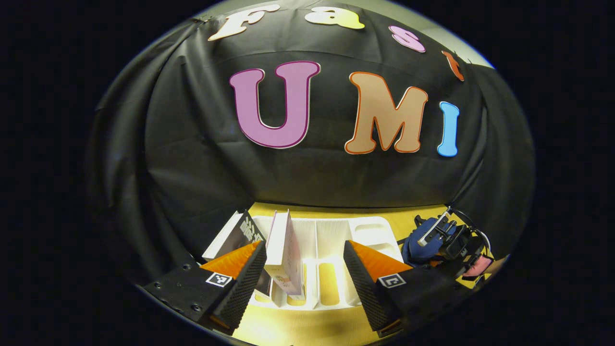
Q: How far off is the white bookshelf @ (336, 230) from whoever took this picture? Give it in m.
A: approx. 0.367 m
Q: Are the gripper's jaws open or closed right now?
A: The gripper is open, with a clear gap between its two jaws.
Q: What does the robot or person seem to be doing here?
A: Probably placing or removing books
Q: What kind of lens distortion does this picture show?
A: Strong fisheye distortion
